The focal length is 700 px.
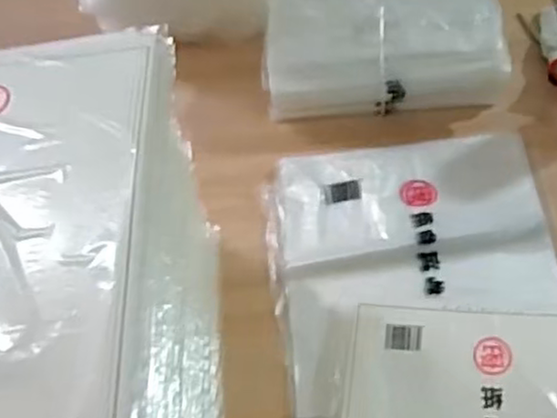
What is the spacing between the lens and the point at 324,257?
758mm

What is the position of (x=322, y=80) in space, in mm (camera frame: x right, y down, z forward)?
(57, -156, 864)

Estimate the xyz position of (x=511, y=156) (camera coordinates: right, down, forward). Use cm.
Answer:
(27.2, -6.2, 78.2)

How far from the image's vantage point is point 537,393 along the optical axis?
0.61 meters

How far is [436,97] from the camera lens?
2.762ft

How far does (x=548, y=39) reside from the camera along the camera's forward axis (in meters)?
0.89

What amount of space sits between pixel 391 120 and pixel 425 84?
0.227 feet

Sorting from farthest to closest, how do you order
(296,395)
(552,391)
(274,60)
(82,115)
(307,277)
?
(274,60) → (307,277) → (296,395) → (552,391) → (82,115)

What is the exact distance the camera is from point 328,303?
72.3cm

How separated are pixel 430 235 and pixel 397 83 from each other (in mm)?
197

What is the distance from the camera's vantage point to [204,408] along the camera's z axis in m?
0.65

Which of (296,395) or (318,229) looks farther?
(318,229)

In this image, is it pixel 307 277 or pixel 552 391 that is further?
pixel 307 277

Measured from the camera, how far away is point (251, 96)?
982 millimetres

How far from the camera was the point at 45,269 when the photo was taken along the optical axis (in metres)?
0.45

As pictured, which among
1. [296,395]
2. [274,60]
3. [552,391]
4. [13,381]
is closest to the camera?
[13,381]

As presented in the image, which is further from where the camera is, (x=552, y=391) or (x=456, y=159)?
(x=456, y=159)

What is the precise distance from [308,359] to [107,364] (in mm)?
318

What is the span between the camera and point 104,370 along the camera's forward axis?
40.2 centimetres

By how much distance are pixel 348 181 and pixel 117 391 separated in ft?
1.55

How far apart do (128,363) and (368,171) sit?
46.8 centimetres

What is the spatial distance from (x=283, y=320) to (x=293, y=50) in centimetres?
34.0

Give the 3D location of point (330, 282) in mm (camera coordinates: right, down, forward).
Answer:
(57, 78, 737)
